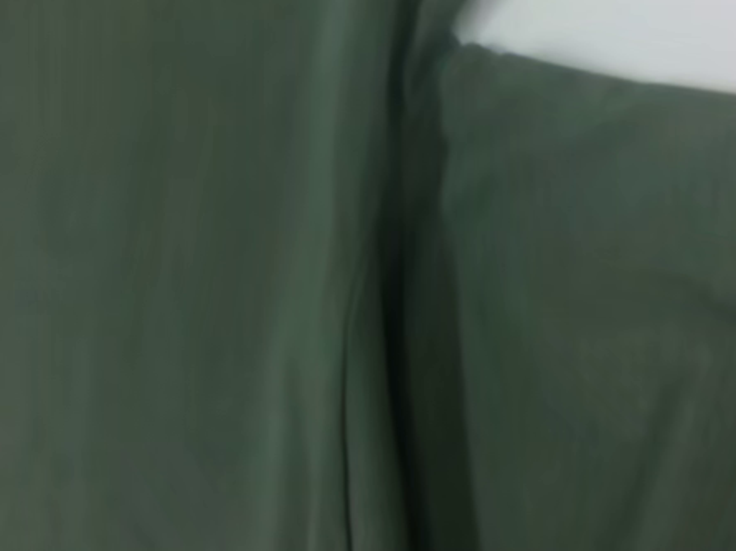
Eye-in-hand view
Query: How far is the surface at (88, 395) to the surface at (517, 167), in inches? Format: JSON
Result: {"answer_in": 5.1}
Query: Could you estimate how far the surface at (517, 167) is from the camera, in inches? Format: JSON
Result: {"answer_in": 9.2}
Query: Looking at this photo, is the surface at (363, 492) farther from the camera than the surface at (88, 395)? Format: JSON
Result: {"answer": false}
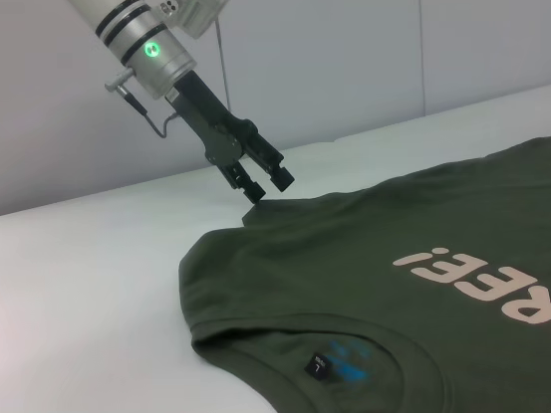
Query: How far is the surface at (303, 367) to the surface at (176, 70), in inches? Format: JSON
Result: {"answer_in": 13.9}
Query: Could you estimate how far the surface at (147, 41) is from the camera, in inches? Format: JSON
Result: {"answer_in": 23.2}
Query: Looking at this photo, is the surface at (303, 367) farther from the camera than the surface at (344, 150)? Format: JSON
Result: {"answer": false}
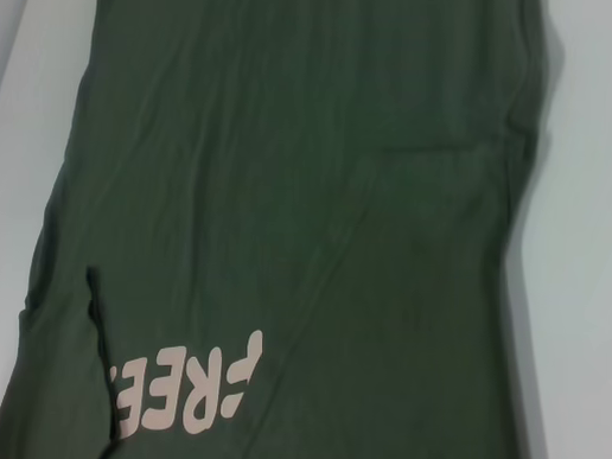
Query: How far is the surface at (294, 49) to the surface at (210, 27), in inches? Format: JSON
Result: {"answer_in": 5.6}
Query: Could you estimate how far the surface at (210, 27) is from the camera, in inches? Format: JSON
Result: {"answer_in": 24.2}
Query: Looking at this photo, is the surface at (575, 339) farther from the camera than the surface at (115, 208)? Format: JSON
Result: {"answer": false}
